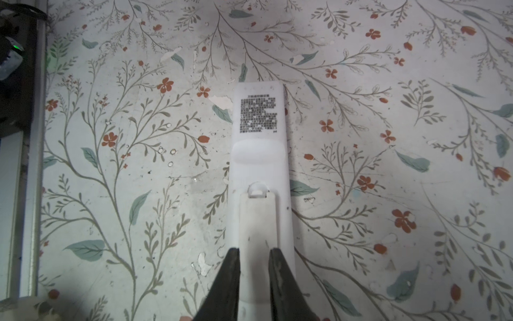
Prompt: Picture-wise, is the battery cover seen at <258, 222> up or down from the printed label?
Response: down

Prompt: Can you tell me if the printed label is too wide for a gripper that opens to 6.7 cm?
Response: nope

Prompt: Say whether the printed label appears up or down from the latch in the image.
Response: up

